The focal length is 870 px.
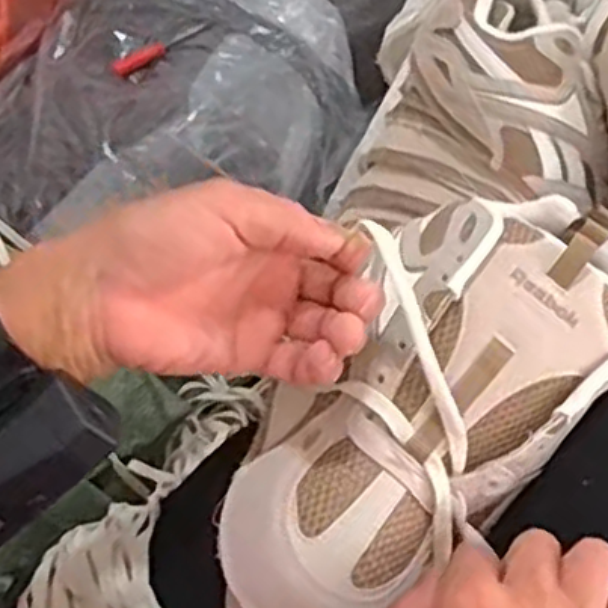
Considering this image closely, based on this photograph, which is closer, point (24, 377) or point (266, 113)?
point (24, 377)

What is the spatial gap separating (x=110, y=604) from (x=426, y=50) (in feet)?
1.295

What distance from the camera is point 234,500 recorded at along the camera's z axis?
37.0 cm

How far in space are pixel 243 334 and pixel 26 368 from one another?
8.5 cm

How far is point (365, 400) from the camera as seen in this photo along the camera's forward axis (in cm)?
37.2

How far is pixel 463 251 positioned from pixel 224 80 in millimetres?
427

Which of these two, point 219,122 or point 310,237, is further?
point 219,122

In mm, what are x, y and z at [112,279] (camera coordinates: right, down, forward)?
(-72, -9, 328)

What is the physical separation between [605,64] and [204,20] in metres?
0.382

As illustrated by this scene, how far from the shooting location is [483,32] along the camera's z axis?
54.4cm

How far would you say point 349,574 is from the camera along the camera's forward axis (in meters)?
0.347

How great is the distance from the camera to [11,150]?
0.792 m

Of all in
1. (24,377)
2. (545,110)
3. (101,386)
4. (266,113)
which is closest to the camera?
(24,377)

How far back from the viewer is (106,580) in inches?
15.96

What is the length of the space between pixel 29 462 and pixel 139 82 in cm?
52.3

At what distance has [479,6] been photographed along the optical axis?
1.807 ft

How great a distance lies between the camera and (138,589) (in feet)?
1.339

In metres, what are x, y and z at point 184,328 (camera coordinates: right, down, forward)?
(-0.046, 0.009, 0.339)

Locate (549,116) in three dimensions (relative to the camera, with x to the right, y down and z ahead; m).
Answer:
(0.158, -0.120, 0.548)

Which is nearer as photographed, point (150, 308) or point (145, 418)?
point (150, 308)

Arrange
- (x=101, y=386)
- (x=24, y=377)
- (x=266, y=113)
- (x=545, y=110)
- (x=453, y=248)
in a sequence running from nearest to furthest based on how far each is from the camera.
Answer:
(x=24, y=377), (x=453, y=248), (x=545, y=110), (x=101, y=386), (x=266, y=113)

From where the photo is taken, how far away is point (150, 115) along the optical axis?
2.408 ft

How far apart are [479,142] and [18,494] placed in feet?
1.232
